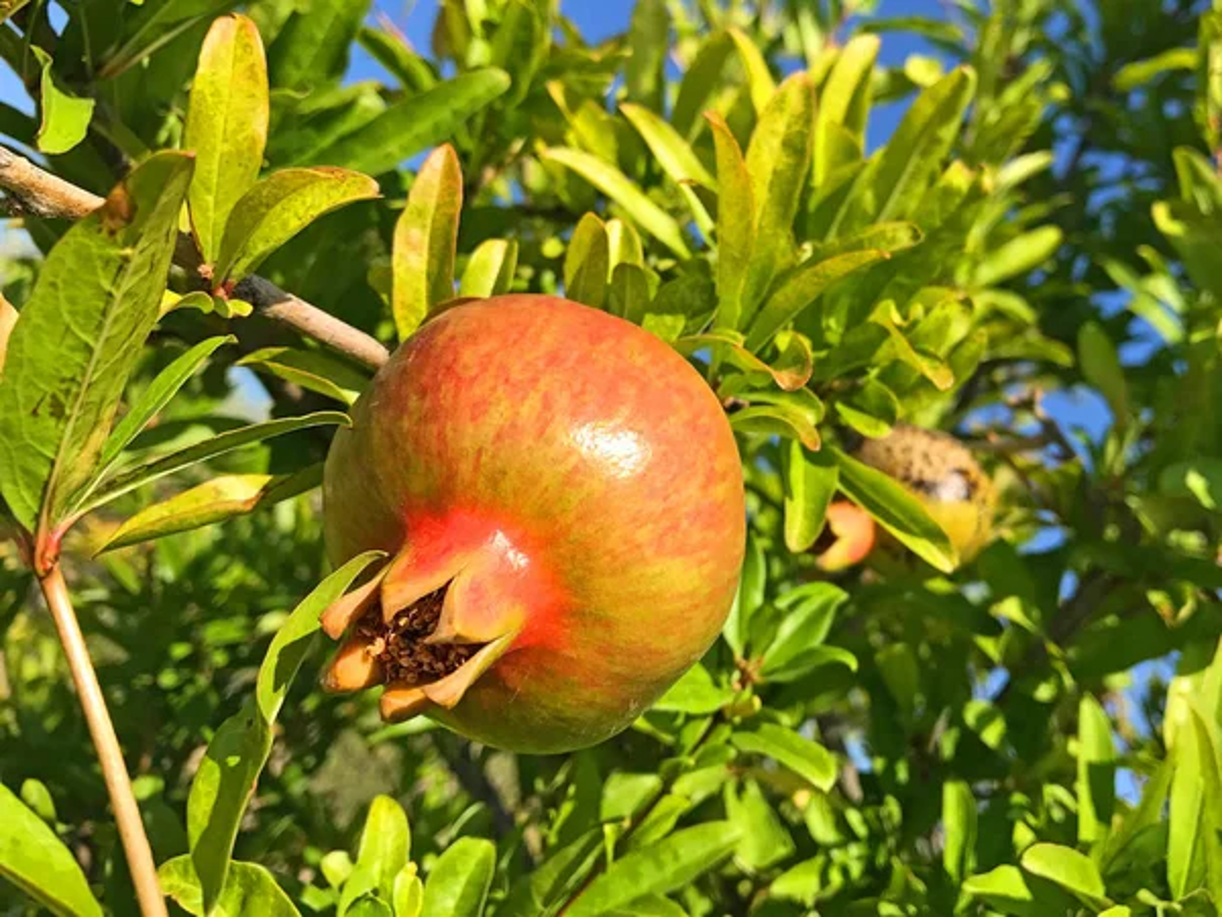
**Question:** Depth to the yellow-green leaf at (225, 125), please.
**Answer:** It's roughly 30.9 centimetres from the lens.

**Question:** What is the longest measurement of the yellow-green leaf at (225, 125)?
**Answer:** It's 4.5 centimetres long.

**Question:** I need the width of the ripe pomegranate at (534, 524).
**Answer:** Around 7.8 centimetres, I'd say.

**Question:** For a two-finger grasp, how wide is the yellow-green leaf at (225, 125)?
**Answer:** About 1.4 centimetres, judging by the image.

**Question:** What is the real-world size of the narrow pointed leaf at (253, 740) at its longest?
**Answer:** Roughly 6.9 centimetres.

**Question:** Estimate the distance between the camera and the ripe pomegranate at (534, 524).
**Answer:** The depth is 29.1 centimetres.

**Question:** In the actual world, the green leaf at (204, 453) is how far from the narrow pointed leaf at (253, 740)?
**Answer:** Estimated: 5.2 centimetres.

